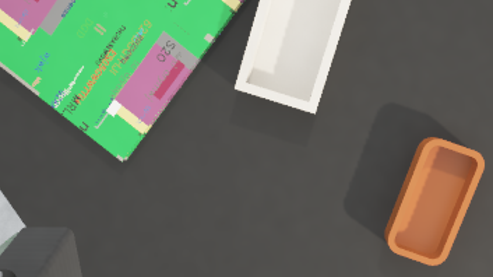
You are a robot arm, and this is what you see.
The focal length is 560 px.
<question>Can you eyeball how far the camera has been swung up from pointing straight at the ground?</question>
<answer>7 deg</answer>
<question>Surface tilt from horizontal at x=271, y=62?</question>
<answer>0 deg</answer>
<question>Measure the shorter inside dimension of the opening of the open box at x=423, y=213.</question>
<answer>0.035 m</answer>
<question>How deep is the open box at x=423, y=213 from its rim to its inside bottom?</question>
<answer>0.014 m</answer>
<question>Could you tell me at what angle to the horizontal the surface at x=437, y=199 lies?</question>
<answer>0 deg</answer>
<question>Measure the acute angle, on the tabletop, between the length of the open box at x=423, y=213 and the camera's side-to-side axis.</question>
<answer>71 deg</answer>
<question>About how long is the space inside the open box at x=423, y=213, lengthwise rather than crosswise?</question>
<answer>0.076 m</answer>
